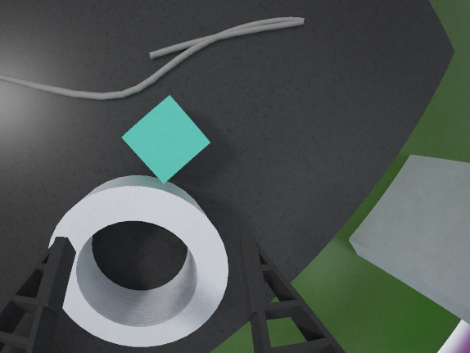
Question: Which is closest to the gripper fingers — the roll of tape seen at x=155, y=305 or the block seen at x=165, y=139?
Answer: The block

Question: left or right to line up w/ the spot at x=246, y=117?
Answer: Right

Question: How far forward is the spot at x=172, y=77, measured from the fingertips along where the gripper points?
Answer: 12.7 cm

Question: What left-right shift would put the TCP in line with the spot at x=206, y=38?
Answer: 3.0 cm to the right

